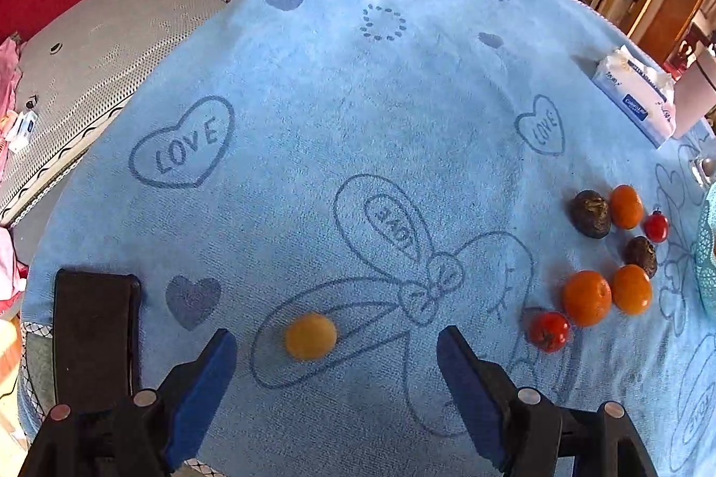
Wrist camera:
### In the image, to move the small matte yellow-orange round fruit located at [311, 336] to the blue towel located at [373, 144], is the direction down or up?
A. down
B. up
B.

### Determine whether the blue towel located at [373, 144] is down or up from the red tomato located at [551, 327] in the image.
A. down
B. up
B.

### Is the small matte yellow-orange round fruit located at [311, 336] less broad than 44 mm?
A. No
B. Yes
B.

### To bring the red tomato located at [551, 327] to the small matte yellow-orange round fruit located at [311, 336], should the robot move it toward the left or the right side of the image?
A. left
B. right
A.

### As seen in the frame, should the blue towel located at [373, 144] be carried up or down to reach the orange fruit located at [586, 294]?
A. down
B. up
A.

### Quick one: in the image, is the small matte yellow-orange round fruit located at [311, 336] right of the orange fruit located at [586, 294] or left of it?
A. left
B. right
A.

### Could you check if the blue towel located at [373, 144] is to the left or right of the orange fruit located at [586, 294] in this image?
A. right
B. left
B.

